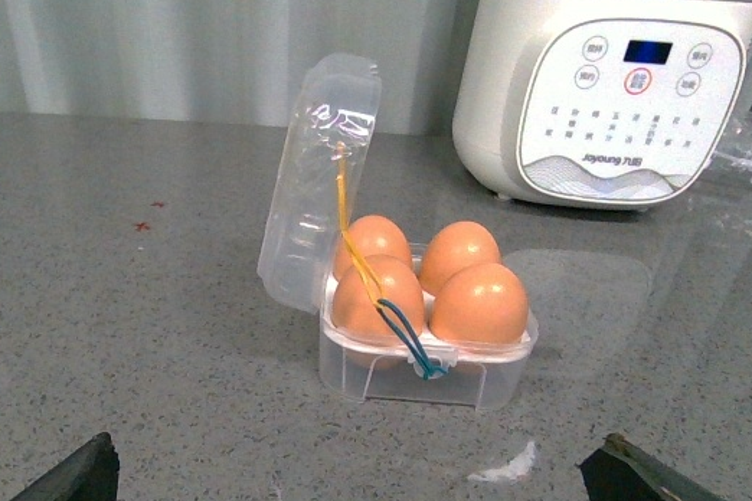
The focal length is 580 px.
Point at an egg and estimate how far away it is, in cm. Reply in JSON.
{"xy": [481, 304], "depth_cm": 24.4}
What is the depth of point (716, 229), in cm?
48.7
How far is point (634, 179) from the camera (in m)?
0.453
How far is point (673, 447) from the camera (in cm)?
25.1
